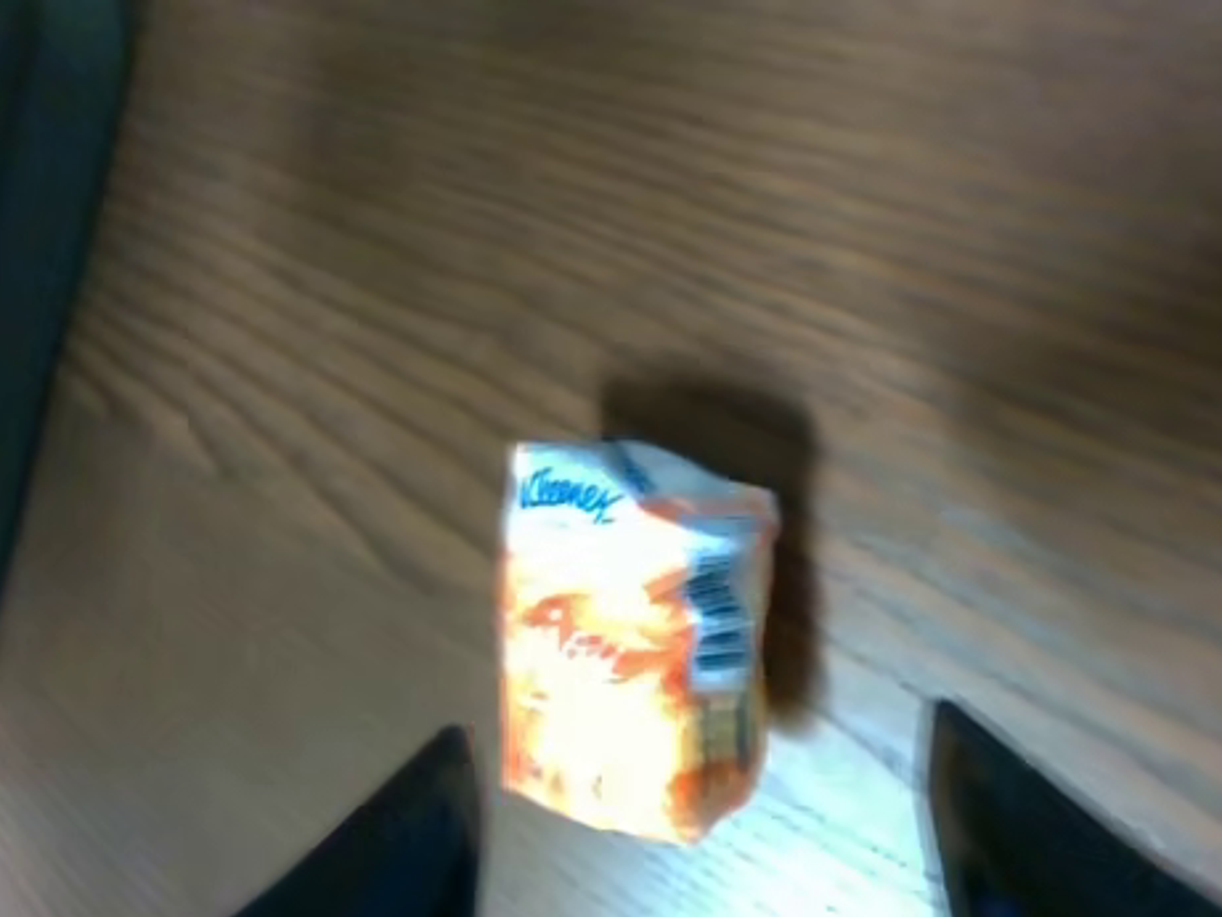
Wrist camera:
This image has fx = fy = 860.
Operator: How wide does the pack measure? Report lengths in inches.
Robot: About 2.1 inches
